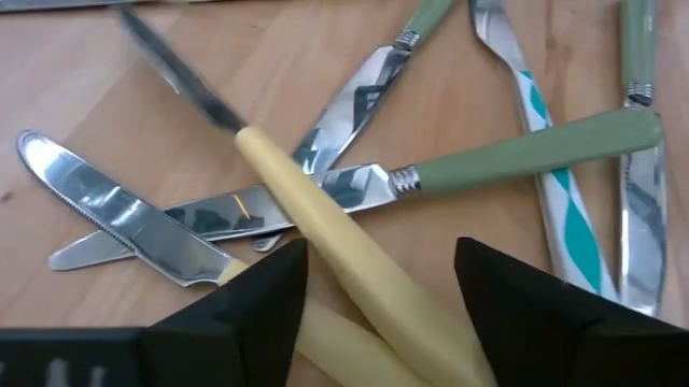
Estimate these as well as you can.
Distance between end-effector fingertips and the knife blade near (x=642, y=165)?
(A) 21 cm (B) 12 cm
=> B
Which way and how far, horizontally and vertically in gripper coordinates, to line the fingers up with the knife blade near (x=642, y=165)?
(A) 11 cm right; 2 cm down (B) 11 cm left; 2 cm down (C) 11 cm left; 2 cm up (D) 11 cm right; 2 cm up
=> D
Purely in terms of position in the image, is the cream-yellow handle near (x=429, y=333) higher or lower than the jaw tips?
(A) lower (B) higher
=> A
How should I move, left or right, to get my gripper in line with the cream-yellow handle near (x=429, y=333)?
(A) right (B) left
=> A
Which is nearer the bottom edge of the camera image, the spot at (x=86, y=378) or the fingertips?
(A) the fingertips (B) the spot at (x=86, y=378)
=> B
